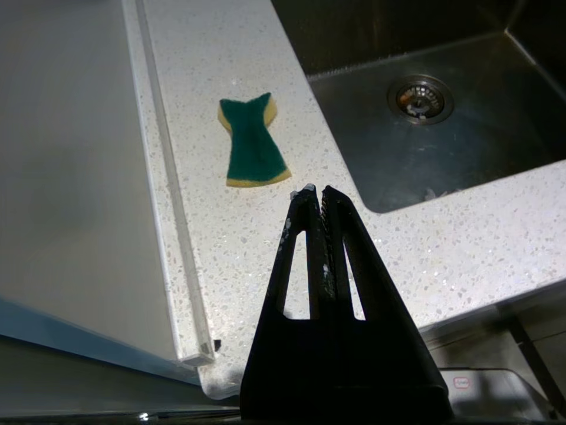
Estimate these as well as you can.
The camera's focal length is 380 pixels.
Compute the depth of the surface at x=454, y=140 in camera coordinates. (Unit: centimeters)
The surface at x=454, y=140 sits about 62.9 cm away.
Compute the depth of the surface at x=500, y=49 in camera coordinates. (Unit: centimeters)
The surface at x=500, y=49 sits about 69.3 cm away.
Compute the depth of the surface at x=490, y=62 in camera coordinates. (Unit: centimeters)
The surface at x=490, y=62 sits about 68.6 cm away.
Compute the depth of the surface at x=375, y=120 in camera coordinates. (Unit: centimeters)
The surface at x=375, y=120 sits about 66.3 cm away.
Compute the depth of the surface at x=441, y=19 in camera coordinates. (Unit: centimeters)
The surface at x=441, y=19 sits about 65.8 cm away.
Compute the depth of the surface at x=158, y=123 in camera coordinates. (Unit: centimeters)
The surface at x=158, y=123 sits about 32.4 cm away.
